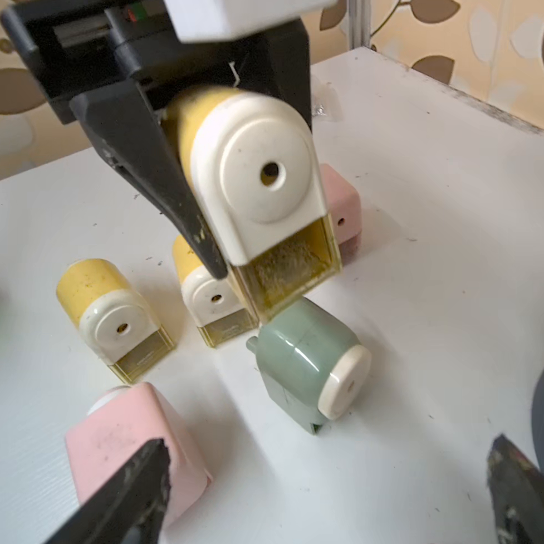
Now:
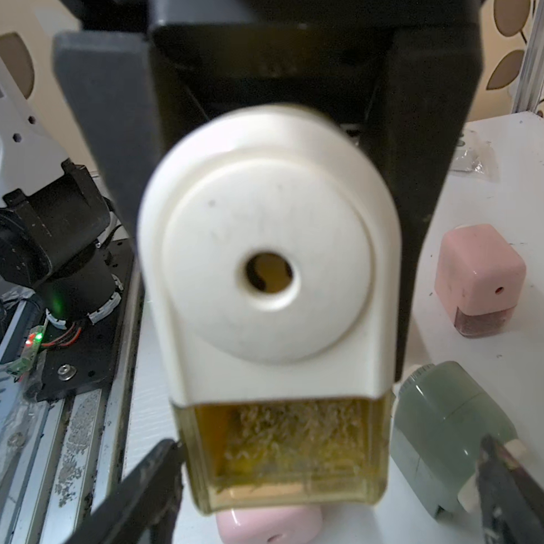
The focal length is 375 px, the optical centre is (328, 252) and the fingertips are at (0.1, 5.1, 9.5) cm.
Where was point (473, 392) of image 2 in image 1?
[315, 319]
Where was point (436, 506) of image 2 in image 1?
[310, 424]
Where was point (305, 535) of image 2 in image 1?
[189, 499]
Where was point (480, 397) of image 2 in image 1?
[322, 321]
